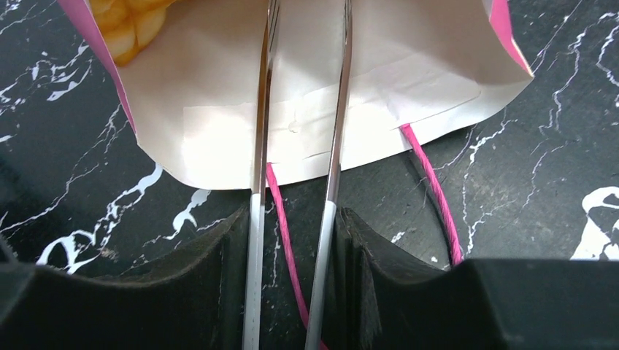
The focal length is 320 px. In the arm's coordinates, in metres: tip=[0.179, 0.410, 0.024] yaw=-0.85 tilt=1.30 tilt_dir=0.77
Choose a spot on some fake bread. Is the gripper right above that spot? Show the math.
Fake bread: at (132, 25)
Going straight down, the gripper lands at: (296, 219)
Error right in the image ≈ -0.064 m
Error up in the image ≈ 0.077 m
Image right, in the arm's axes = (cos(yaw), sin(yaw)) = (cos(-0.85), sin(-0.85)) = (0.660, -0.751)
Image up, in the arm's axes = (-sin(yaw), cos(yaw)) = (0.751, 0.660)
Move = error right * image right + error up * image up = -0.064 * (0.660, -0.751) + 0.077 * (0.751, 0.660) = (0.016, 0.099) m
Target = tip + move = (0.179, 0.410) + (0.016, 0.099) = (0.195, 0.509) m
Distance to move = sqrt(0.016^2 + 0.099^2) = 0.100 m
Lined up (within 0.02 m)? 0.100 >= 0.02, so no
